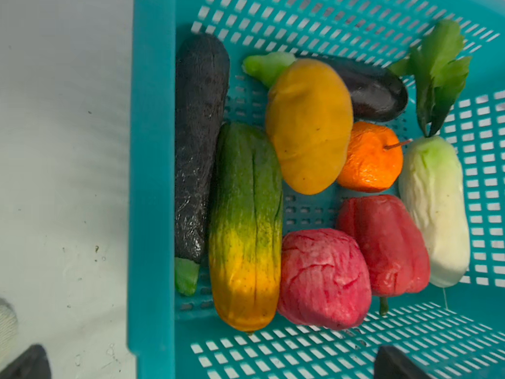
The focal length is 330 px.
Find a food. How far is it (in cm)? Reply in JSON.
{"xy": [245, 230], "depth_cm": 19.9}
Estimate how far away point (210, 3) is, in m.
0.214
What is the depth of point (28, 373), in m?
0.084
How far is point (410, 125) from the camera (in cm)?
32.6
